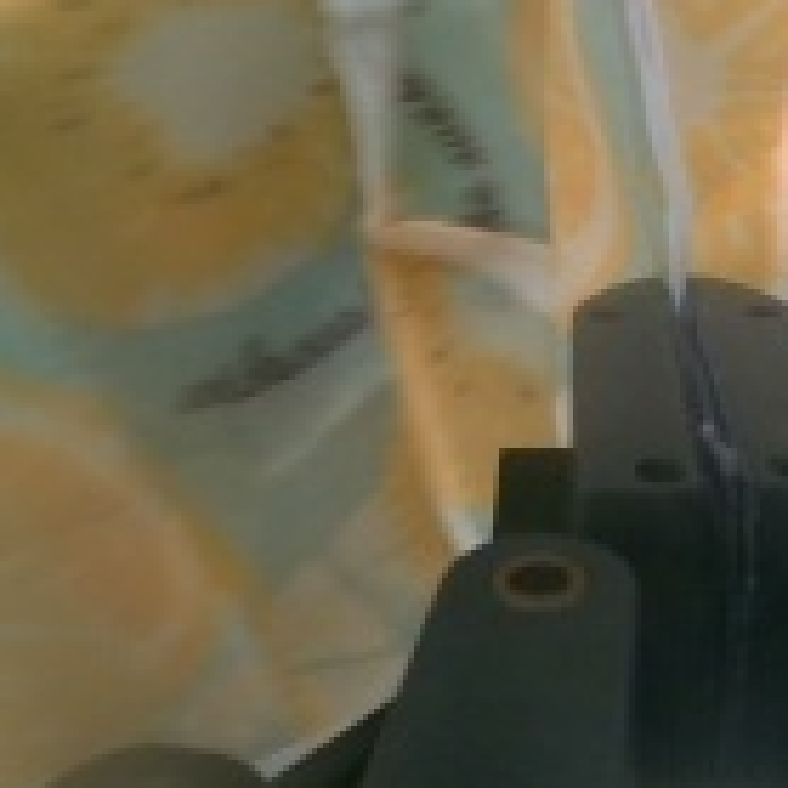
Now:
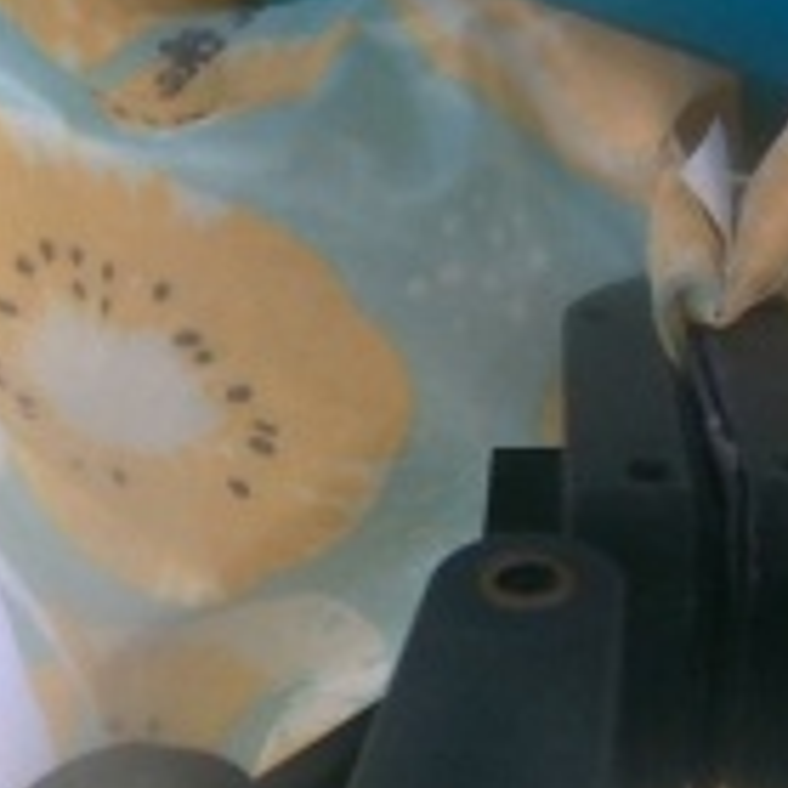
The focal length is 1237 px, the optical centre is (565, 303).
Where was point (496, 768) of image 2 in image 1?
on the gripper
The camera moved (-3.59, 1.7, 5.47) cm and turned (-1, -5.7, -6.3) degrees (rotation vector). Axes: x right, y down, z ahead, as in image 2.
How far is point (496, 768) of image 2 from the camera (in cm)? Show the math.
Match in image 1: it moves with the camera, so can't triangulate
Depth by eye ≈ 5.5 cm
